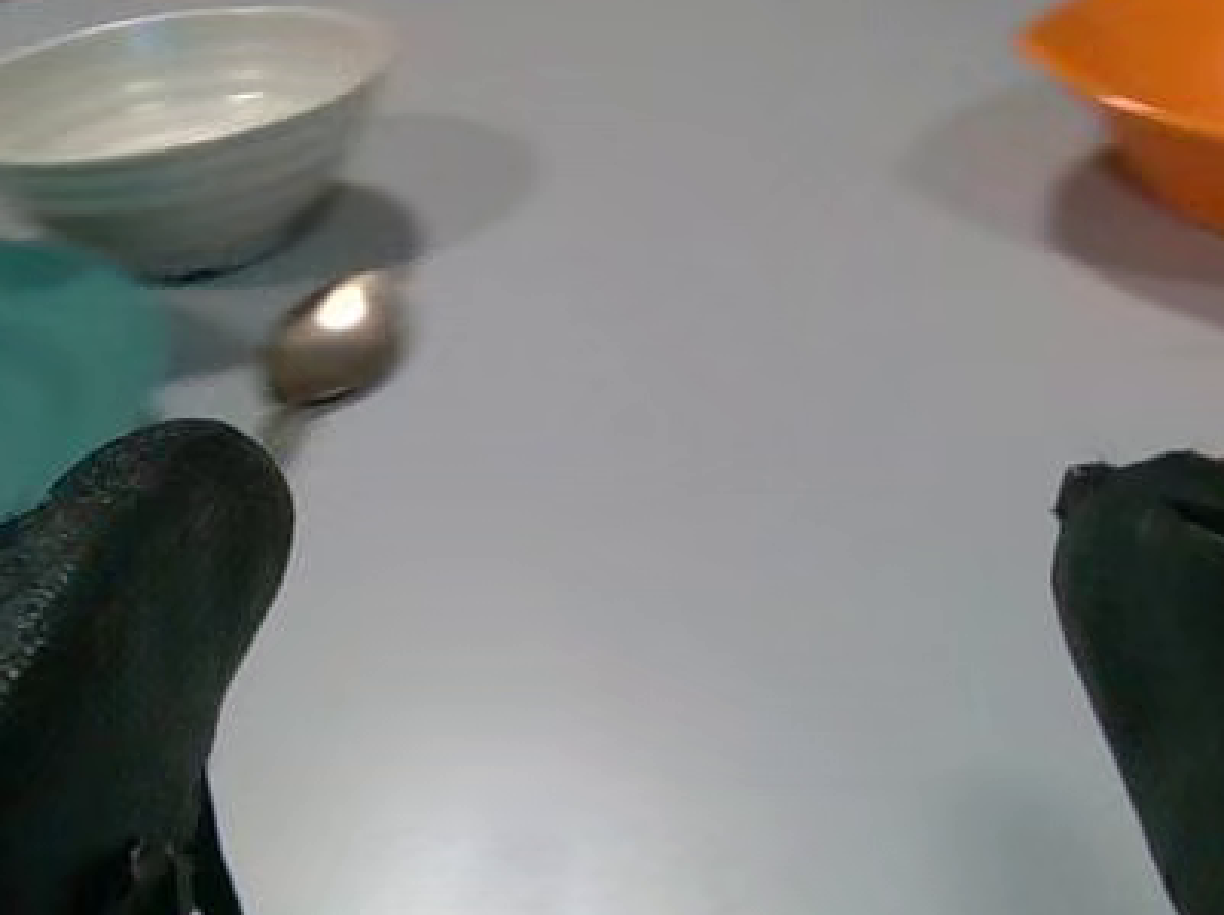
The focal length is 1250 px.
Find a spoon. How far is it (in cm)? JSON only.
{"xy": [334, 343], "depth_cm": 35.8}
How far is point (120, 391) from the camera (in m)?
0.331
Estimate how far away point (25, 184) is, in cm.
38.4
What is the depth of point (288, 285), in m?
0.425
